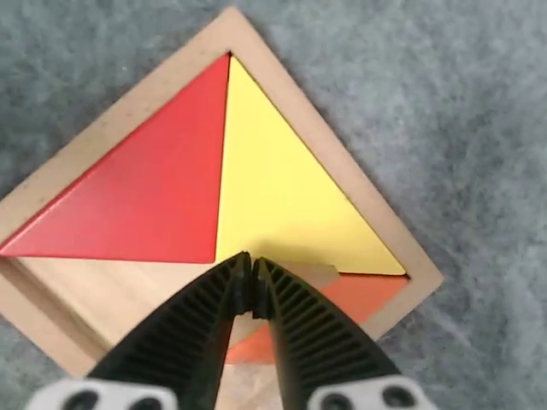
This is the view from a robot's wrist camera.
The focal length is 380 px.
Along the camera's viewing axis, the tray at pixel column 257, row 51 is 12.2 centimetres out.
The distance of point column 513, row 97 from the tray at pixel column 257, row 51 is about 9.5 centimetres.
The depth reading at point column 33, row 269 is 12.9 centimetres.
